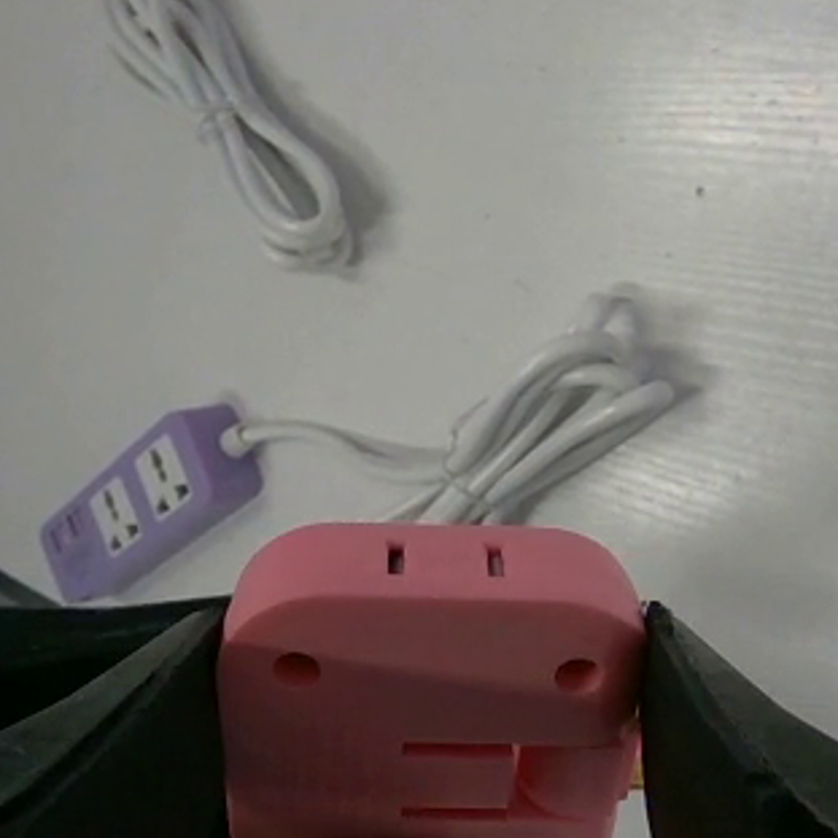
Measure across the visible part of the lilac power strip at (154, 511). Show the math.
True size ≈ 5.5 cm
Endpoints: (116, 458), (180, 548)
Size in pixels = √((180 - 116)² + (548 - 458)²) = 110 px
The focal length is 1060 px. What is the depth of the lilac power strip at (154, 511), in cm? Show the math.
Distance = focal length × true size / size in pixels = 1060 × 5.5 / 110 = 53.0 cm
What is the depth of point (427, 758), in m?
0.141
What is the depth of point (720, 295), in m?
0.349
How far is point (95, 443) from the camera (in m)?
0.594
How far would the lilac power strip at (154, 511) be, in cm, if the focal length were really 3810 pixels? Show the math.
Distance = focal length × true size / size in pixels = 3810 × 5.5 / 110 = 190.5 cm
